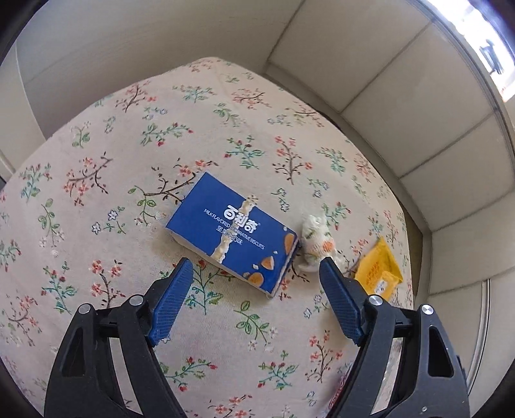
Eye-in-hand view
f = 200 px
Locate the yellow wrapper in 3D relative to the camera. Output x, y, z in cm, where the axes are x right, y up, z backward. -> [14.8, -7.8, -20.2]
